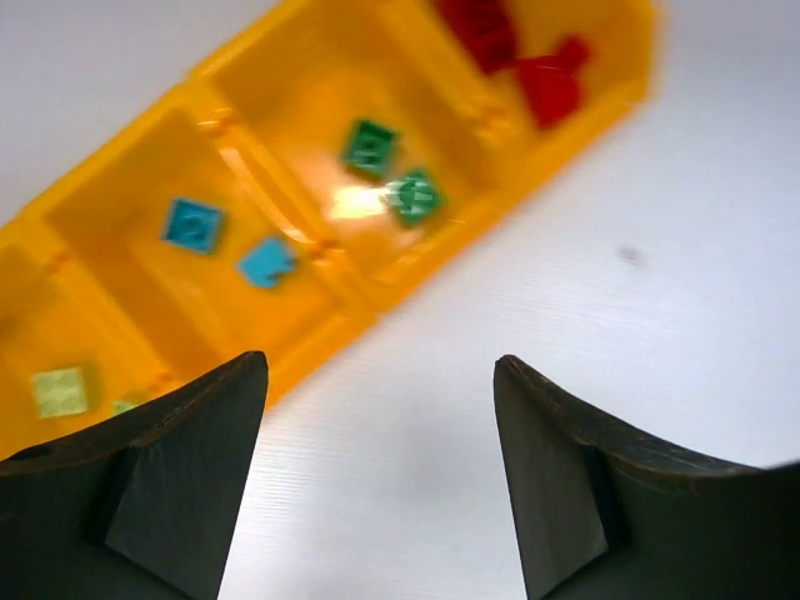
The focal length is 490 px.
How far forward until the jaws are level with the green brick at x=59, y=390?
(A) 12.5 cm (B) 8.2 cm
(B) 8.2 cm
